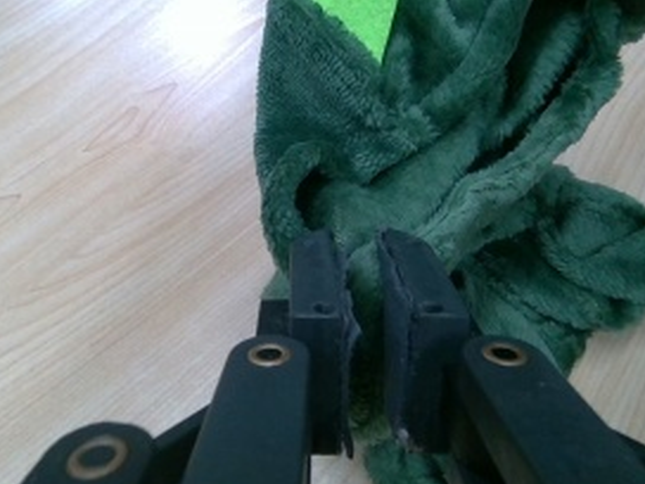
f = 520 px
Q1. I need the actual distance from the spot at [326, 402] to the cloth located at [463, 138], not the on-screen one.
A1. ~69 millimetres

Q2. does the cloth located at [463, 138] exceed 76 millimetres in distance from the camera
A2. Yes

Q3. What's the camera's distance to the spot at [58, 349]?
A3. ~201 millimetres

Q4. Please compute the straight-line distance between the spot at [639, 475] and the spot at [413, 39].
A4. ~100 millimetres

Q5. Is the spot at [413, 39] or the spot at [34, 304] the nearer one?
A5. The spot at [413, 39]

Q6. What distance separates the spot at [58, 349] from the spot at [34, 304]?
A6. ~25 millimetres

